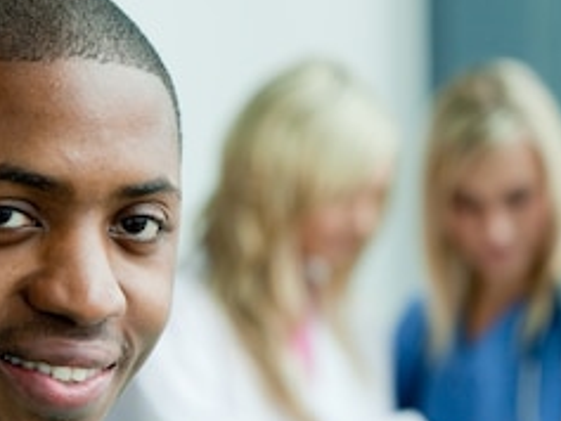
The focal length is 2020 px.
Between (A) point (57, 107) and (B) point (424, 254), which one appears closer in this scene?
(A) point (57, 107)

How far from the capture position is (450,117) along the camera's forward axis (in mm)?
2710

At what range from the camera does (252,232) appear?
253cm

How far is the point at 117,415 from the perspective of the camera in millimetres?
2485

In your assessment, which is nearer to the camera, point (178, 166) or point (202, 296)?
point (178, 166)

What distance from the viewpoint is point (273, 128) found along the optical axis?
2.55 m

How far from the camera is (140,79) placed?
932mm

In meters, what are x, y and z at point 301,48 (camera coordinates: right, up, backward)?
(0.05, 0.37, -4.60)

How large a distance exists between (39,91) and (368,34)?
12.3 ft

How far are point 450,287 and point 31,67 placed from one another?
6.12 ft

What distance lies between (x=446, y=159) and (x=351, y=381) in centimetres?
32

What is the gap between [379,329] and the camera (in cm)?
273

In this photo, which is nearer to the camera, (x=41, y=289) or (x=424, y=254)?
(x=41, y=289)

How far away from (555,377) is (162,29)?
2123 mm

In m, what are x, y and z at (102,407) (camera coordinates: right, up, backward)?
(-0.08, -0.09, -0.95)

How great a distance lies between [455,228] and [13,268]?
182cm

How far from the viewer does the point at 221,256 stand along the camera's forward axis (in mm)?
2567

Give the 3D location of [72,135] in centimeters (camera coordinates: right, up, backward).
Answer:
(-9, 3, -90)

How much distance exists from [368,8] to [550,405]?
2154mm

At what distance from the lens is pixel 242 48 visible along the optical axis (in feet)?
15.0

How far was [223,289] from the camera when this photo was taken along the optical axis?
255 cm
